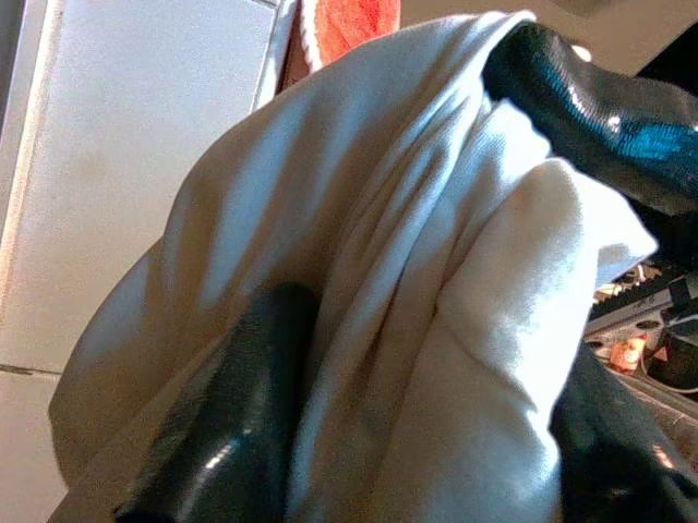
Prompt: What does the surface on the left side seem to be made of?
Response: It seems to be made of pale, smooth tiles.

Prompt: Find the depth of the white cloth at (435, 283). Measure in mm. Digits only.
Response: 66

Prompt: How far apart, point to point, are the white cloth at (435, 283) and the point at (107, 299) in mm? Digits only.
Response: 101

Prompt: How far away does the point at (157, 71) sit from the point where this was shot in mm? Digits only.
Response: 306

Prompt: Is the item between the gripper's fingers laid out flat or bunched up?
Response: Bunched up

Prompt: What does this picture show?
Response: Dark, shiny gripper fingers are around a bunched-up piece of pale fabric, with light tiles on the left and some clutter on the right.

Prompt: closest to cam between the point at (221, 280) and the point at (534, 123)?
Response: point at (534, 123)

